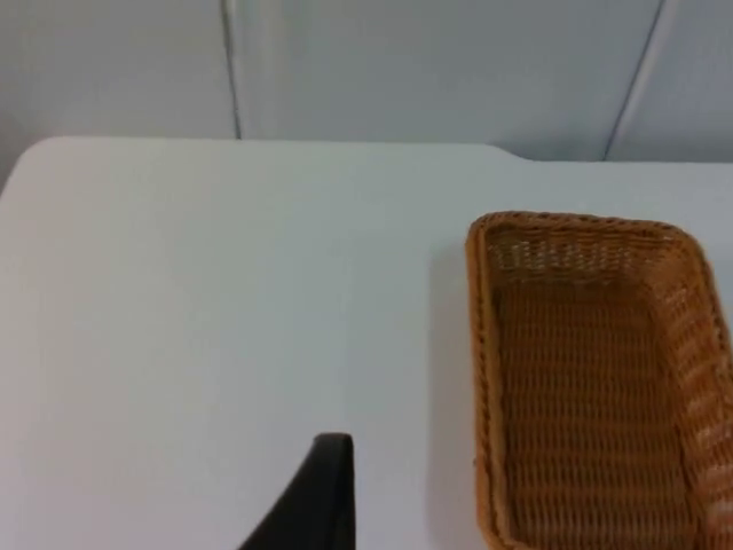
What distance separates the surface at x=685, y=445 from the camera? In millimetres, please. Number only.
486
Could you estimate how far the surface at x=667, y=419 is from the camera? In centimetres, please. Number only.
51
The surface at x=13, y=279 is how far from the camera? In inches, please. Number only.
23
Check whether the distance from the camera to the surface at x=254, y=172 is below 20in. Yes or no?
no
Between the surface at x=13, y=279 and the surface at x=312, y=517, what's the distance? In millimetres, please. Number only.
567
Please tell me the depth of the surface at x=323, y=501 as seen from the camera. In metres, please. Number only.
0.10
